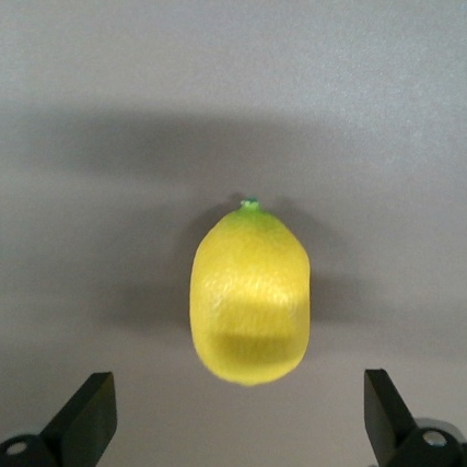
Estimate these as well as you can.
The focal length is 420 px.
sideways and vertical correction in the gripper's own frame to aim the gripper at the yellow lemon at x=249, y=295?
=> Right by 0.1 in, up by 1.1 in
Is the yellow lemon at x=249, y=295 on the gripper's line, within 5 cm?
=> Yes
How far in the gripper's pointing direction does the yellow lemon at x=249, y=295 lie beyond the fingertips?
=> 0.7 in
